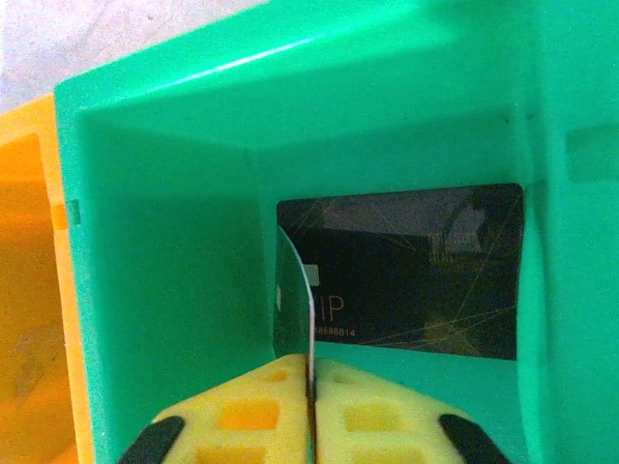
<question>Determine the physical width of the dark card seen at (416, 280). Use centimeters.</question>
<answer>6.8 centimeters.</answer>
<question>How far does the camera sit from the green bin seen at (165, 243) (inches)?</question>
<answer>4.6 inches.</answer>
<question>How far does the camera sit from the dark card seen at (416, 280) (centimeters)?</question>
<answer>13.1 centimeters.</answer>
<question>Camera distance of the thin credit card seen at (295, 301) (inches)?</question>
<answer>5.0 inches.</answer>
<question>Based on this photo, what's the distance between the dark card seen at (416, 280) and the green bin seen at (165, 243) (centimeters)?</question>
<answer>8.4 centimeters.</answer>
